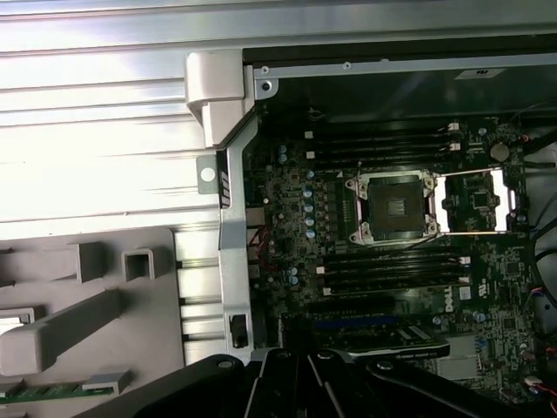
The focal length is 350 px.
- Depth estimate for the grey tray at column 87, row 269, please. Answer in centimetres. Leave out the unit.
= 33.7
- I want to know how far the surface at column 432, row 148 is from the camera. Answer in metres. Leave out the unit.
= 0.358
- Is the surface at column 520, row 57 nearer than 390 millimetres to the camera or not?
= Yes.
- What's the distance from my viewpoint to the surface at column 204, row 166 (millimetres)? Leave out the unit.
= 220
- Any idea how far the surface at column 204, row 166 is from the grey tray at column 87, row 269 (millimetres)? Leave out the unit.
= 201
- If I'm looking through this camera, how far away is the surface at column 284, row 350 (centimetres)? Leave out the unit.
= 12.4
